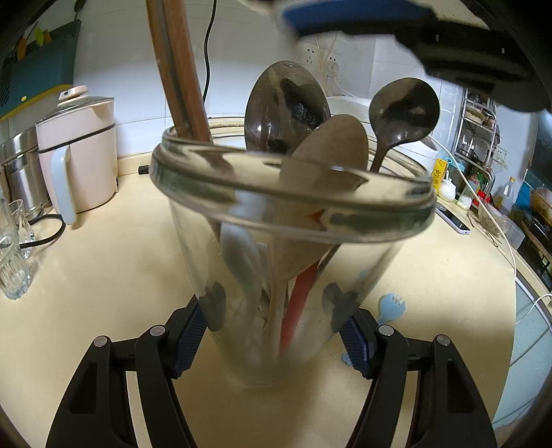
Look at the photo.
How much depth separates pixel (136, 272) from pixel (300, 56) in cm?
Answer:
23.2cm
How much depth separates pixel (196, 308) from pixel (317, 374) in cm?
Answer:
4.4cm
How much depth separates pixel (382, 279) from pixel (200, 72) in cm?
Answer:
12.9cm
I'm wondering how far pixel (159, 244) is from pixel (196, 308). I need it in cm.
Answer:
18.0cm
